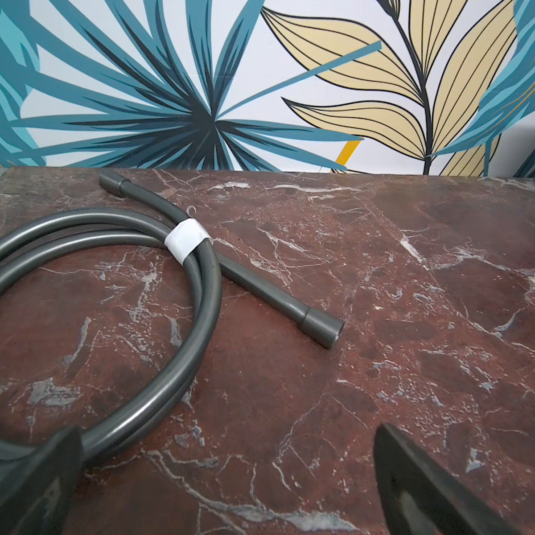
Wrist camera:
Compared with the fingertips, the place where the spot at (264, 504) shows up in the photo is lower.
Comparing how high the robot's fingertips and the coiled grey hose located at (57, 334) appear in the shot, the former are lower.
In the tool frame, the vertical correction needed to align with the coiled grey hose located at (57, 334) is 5.4 centimetres down.
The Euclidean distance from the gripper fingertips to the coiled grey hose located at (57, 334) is 17.5 centimetres.
